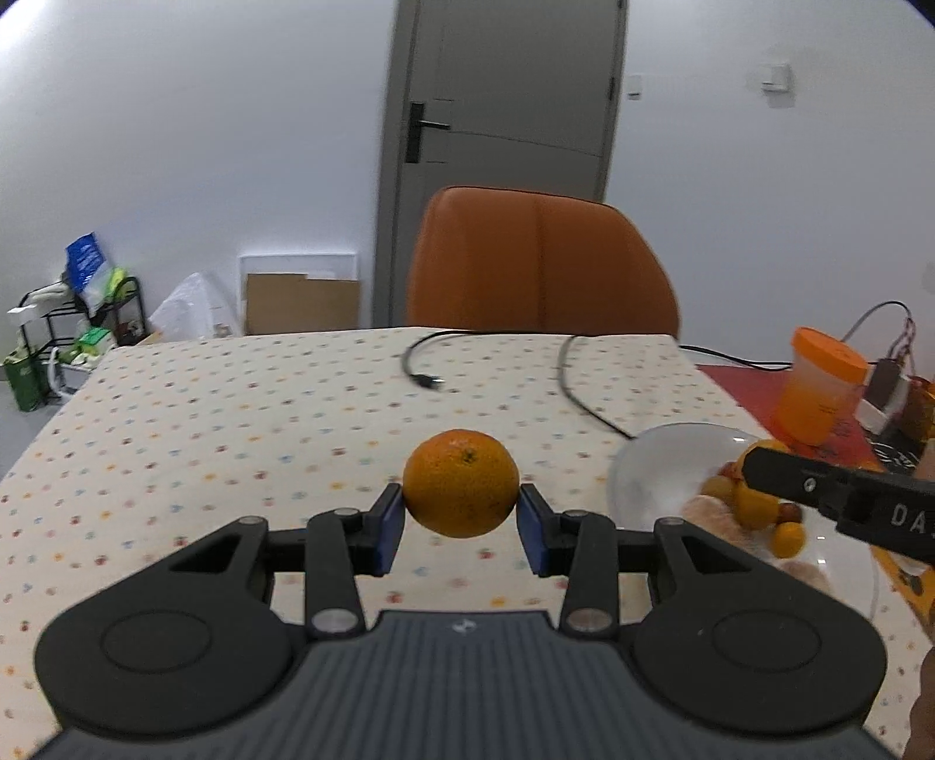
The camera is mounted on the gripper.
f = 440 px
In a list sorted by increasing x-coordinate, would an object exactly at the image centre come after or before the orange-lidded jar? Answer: Before
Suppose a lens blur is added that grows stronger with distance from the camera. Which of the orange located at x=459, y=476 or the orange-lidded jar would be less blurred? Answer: The orange
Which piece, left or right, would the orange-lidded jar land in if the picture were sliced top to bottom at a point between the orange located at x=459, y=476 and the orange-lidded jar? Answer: Right
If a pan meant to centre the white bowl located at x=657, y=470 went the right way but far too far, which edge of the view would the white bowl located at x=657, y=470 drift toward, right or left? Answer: Left
